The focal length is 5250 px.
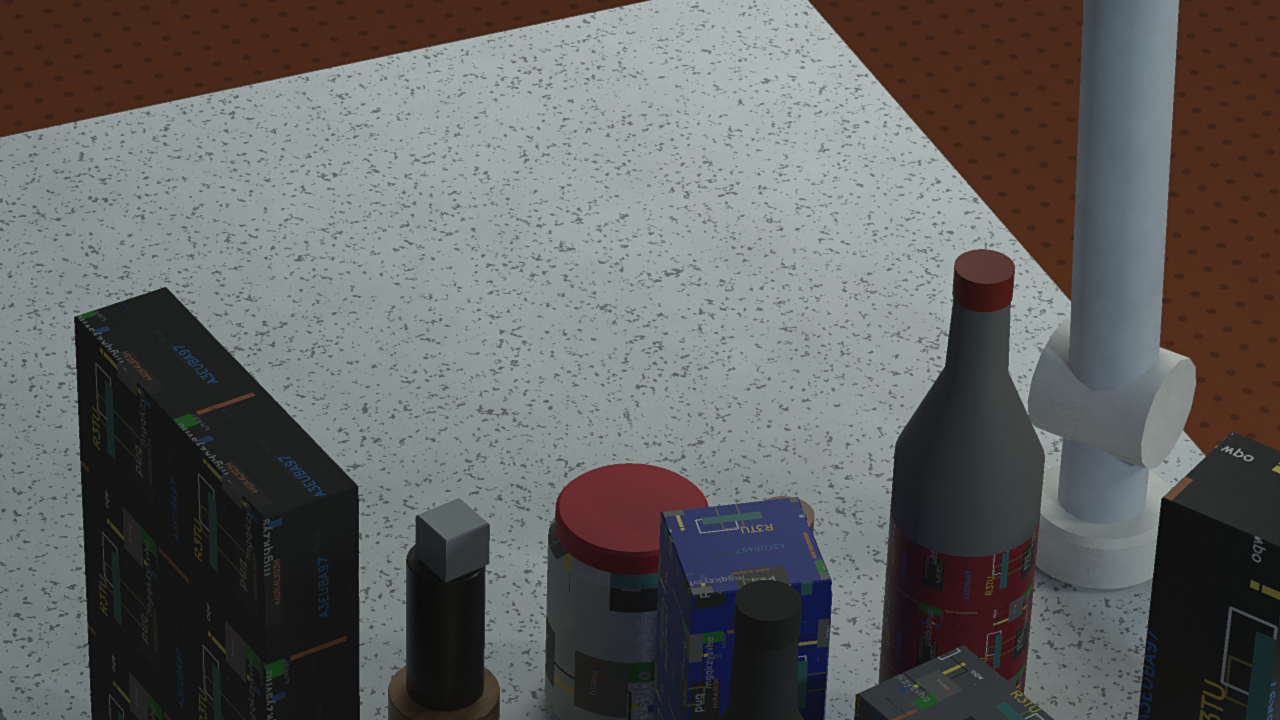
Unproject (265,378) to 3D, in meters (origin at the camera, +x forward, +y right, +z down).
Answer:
(3.005, -0.214, 0.011)

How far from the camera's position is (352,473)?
9.624 feet

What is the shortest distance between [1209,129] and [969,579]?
2.196 meters

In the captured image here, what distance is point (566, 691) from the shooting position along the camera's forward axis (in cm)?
273.9

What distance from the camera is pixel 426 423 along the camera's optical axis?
2.974 metres

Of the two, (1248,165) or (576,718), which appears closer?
(576,718)

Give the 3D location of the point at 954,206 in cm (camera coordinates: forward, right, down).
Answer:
(316.7, 19.0, -9.3)

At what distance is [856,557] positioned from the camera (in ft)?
9.461

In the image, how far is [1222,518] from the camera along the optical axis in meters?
2.581

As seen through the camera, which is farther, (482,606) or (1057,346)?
(1057,346)

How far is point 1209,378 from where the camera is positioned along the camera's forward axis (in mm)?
4473

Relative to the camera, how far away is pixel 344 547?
8.078 feet

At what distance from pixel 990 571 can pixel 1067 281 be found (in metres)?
1.958

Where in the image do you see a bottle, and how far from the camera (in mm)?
(966, 495), 2616 mm

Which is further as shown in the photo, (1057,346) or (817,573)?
(1057,346)

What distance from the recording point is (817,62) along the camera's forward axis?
10.809 feet

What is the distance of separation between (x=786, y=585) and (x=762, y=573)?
0.528 feet

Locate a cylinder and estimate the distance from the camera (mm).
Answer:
(444, 637), 2646 mm

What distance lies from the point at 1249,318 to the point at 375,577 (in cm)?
182.4
